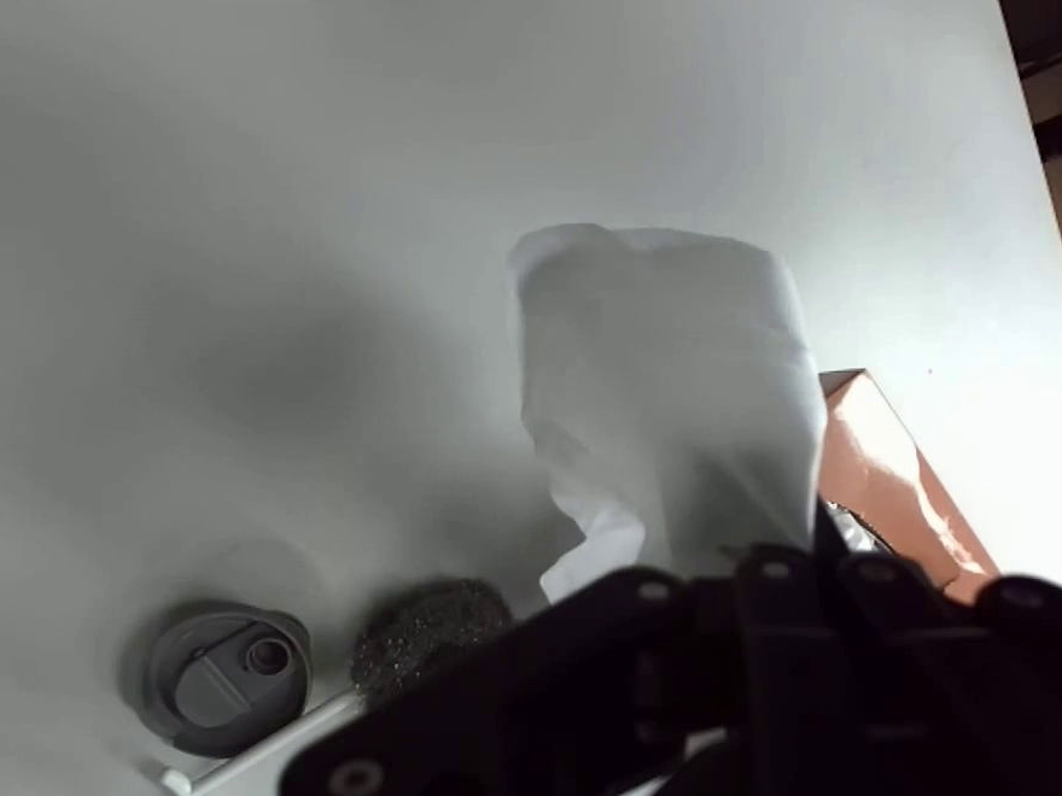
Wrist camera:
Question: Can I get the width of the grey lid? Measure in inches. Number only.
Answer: 3.4

